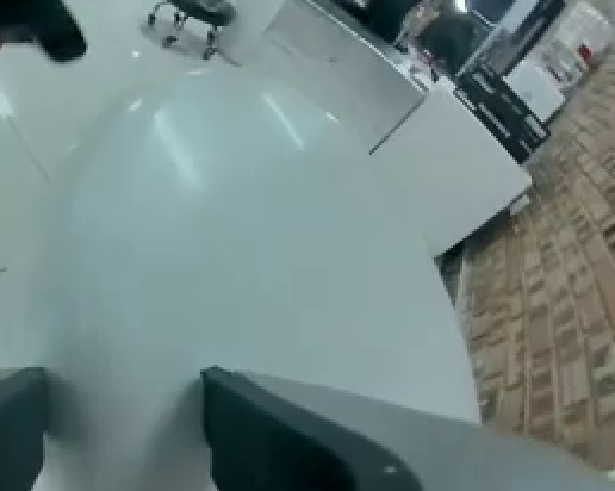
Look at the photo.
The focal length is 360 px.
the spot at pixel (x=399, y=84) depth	1.388m
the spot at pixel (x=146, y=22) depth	1.329m
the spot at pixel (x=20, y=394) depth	0.079m
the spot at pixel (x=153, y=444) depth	0.108m
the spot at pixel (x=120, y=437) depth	0.101m
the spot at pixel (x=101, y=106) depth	0.847m
